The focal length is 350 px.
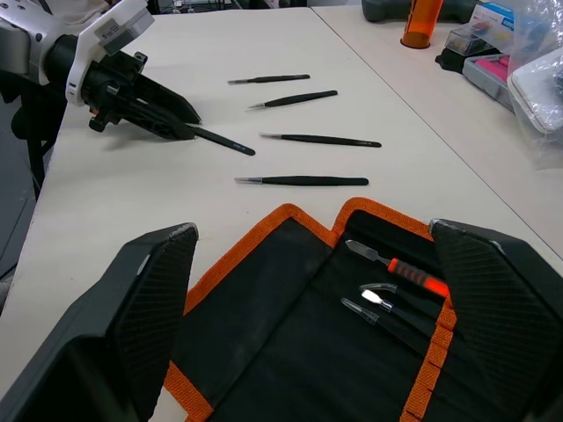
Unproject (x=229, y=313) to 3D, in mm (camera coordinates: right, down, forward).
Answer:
(-33, 65, 214)

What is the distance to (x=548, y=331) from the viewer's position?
0.060 metres

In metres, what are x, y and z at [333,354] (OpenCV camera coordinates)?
(0.030, 0.087, 0.205)

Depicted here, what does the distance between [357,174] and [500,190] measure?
131 mm

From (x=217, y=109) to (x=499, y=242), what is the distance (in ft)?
1.203

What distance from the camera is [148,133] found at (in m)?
0.360

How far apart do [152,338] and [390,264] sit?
0.192m

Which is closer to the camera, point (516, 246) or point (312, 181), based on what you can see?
point (516, 246)

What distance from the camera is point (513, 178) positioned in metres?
0.331

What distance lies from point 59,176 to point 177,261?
28.7cm

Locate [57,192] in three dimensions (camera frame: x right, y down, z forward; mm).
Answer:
(-194, -13, 296)

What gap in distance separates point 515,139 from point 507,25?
260 mm

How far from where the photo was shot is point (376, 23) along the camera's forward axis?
0.630 metres

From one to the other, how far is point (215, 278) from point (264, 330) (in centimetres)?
4.5

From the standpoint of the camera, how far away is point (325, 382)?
19.4cm

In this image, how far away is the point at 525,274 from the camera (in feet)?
0.216

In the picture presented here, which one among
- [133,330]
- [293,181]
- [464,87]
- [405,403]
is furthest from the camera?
[464,87]

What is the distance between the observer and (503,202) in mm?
308

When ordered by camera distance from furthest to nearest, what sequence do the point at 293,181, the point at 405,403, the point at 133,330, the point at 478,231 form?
the point at 293,181 > the point at 405,403 > the point at 478,231 > the point at 133,330

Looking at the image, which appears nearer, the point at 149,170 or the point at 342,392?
the point at 342,392

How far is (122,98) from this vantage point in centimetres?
31.3

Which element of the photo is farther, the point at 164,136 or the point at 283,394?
the point at 164,136

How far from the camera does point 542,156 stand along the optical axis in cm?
35.5
